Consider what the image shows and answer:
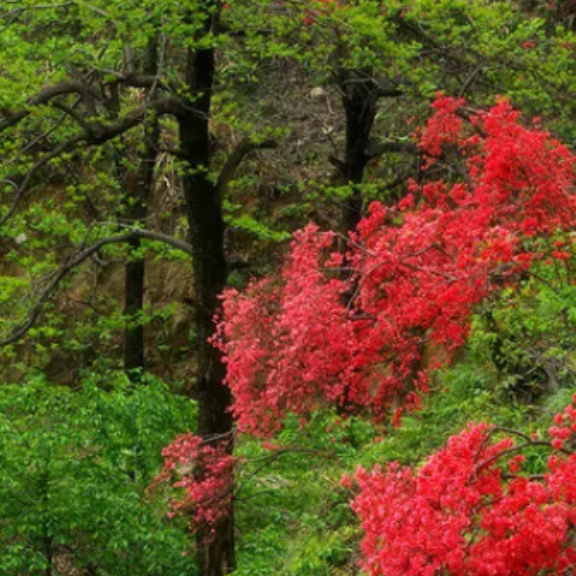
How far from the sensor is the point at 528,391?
6.87 m

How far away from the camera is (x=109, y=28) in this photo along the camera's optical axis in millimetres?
10527

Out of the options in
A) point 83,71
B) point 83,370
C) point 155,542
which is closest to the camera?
point 155,542

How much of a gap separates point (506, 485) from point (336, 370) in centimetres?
255

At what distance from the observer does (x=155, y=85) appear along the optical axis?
9.12 m

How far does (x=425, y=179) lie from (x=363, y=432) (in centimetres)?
664

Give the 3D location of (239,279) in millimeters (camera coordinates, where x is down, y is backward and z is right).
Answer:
(-117, -15985, -634)

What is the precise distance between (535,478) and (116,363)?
459 inches

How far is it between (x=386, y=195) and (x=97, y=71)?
545cm

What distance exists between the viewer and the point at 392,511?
4.40m

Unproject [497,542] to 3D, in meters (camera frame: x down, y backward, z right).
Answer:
(0.82, -4.09, 0.68)

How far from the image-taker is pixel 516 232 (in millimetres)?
7194

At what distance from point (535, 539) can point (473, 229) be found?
10.7 feet

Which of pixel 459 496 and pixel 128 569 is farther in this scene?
pixel 128 569

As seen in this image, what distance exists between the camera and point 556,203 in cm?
746

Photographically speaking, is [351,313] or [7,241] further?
[7,241]

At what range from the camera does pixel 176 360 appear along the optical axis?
16.0 metres

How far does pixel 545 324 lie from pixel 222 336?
126 inches

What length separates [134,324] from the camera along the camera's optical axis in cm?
1284

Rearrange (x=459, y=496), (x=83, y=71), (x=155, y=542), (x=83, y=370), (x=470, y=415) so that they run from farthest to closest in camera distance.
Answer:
(x=83, y=370) > (x=83, y=71) > (x=155, y=542) > (x=470, y=415) > (x=459, y=496)

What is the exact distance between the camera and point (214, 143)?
16.3 metres

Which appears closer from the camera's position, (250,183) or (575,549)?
(575,549)

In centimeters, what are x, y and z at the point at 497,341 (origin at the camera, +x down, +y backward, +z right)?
(29, -695, 117)
